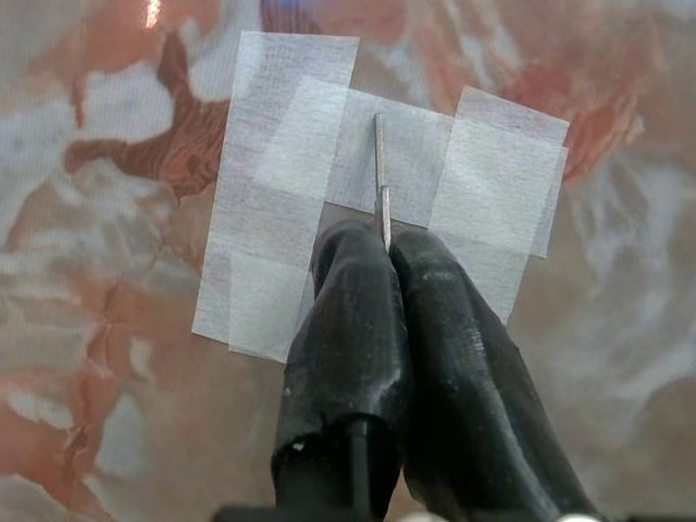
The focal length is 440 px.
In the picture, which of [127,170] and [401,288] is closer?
[401,288]

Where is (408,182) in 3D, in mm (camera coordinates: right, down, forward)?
(20, -23, 136)

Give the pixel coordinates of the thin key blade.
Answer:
(380, 179)

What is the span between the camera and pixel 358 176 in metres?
0.136

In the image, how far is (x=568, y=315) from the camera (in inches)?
5.69

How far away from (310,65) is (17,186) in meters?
0.100

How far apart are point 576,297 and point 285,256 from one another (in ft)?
0.318

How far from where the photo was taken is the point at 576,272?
0.141m

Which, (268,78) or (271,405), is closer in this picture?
(268,78)

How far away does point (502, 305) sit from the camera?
0.144 m

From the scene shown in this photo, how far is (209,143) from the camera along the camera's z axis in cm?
13.5

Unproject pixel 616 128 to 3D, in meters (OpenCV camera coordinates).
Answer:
(0.084, -0.039, 0.133)

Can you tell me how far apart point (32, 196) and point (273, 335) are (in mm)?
89

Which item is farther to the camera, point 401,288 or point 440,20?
point 440,20

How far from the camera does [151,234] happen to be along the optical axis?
141 mm

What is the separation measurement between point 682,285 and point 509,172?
0.071m

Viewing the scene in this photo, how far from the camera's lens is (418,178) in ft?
0.445

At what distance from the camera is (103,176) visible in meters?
0.137
